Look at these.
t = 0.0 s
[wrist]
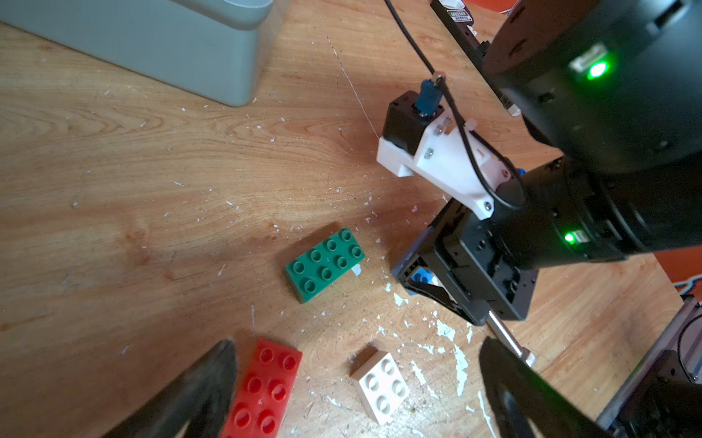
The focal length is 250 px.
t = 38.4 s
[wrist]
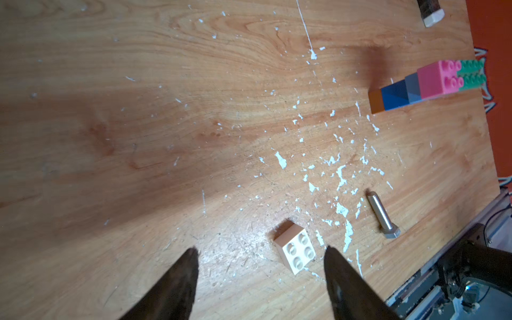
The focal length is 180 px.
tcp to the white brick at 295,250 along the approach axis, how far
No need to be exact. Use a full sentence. Depth-wise, along the approach, the white brick at 295,250 lies in front of the fingers by 6 cm.
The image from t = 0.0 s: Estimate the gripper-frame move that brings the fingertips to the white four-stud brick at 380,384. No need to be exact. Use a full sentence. Along the gripper's own axes, the white four-stud brick at 380,384 is offset from the fingertips by 2 cm to the right, 10 cm down and 5 cm forward.
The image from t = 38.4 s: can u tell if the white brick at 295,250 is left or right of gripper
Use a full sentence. The white brick at 295,250 is positioned to the gripper's right.
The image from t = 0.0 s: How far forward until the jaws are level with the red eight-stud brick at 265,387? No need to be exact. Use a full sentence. The along-axis distance from the fingertips to the red eight-stud brick at 265,387 works out to 3 cm.
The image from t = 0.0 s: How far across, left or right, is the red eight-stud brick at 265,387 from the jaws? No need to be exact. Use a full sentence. Taken left-right from the claw, the red eight-stud brick at 265,387 is located 6 cm to the left.
